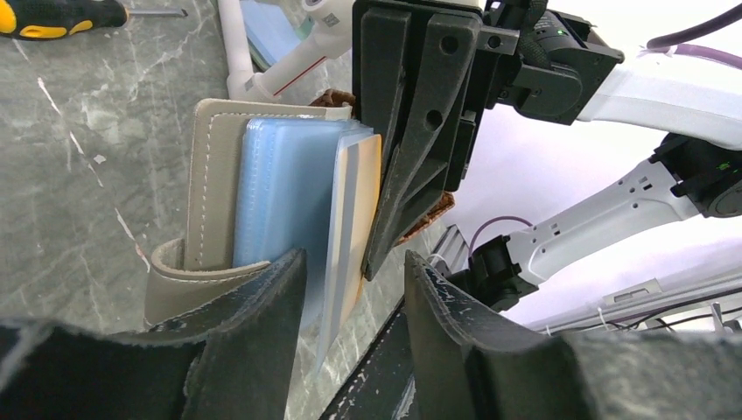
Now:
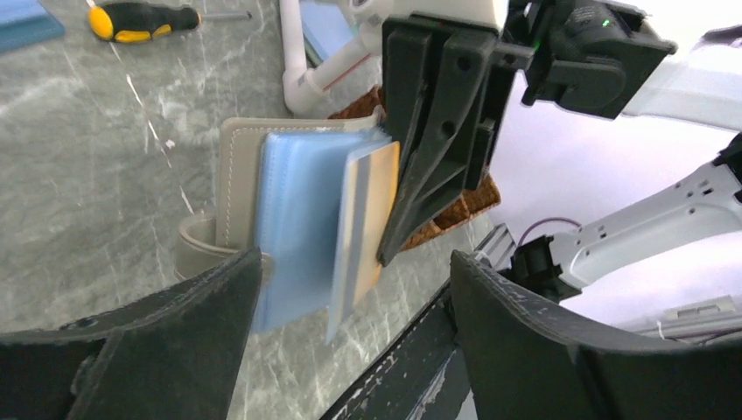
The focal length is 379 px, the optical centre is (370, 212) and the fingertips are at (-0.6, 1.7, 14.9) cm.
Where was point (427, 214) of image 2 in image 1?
[410, 218]
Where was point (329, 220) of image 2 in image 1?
[309, 229]
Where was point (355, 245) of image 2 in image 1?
[343, 255]
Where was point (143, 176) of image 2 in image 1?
[67, 198]
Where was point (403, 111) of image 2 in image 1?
[382, 101]
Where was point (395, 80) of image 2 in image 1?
[372, 67]
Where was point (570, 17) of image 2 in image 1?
[535, 24]
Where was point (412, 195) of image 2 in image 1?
[398, 195]
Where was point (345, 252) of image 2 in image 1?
[334, 263]
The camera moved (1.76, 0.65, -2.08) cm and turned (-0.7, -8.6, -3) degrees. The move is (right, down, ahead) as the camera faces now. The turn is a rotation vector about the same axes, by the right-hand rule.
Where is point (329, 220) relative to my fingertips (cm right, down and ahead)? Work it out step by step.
In image 1: (309, 229)
Lens distortion: small
Without the rotation = (309, 229) rotated by (0.7, 8.6, 3) degrees = (366, 222)
Shift in x = 366 − 329 = 37 px
Pixels from centre = 366 − 370 = -4 px
Depth = (focal length × move right − pixels from centre × move ahead) ÷ shift = (379 × 1.76 − (-4) × (-2.08)) ÷ 37 = (667.04 − 8.32) ÷ 37 = 658.72 ÷ 37 = 17.8 cm
Right of the camera = (x − centre x) × depth ÷ focal length = (329 − 370) × 17.8 ÷ 379 = -1.9 cm
Down from the camera = (y − centre y) × depth ÷ focal length = (220 − 212) × 17.8 ÷ 379 = 0.4 cm
Offset = (right, down, depth) − fingertips = (-1.9, 0.4, 17.8) − (-0.6, 1.7, 14.9) = (-1.3, -1.3, 2.9) cm
Would closing now pinch that exact spot? no
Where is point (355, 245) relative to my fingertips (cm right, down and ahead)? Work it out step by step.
In image 1: (343, 255)
Lens distortion: small
Without the rotation = (343, 255) rotated by (0.7, 8.6, 3) degrees = (398, 250)
Shift in x = 398 − 355 = 43 px
Pixels from centre = 398 − 370 = 28 px
Depth = (focal length × move right − pixels from centre × move ahead) ÷ shift = (379 × 1.76 − 28 × (-2.08)) ÷ 43 = (667.04 − (-58.24)) ÷ 43 = 725.28 ÷ 43 = 16.9 cm
Right of the camera = (x − centre x) × depth ÷ focal length = (355 − 370) × 16.9 ÷ 379 = -0.7 cm
Down from the camera = (y − centre y) × depth ÷ focal length = (245 − 212) × 16.9 ÷ 379 = 1.5 cm
Offset = (right, down, depth) − fingertips = (-0.7, 1.5, 16.9) − (-0.6, 1.7, 14.9) = (-0.1, -0.2, 2.0) cm
Would closing now pinch that exact spot? maybe
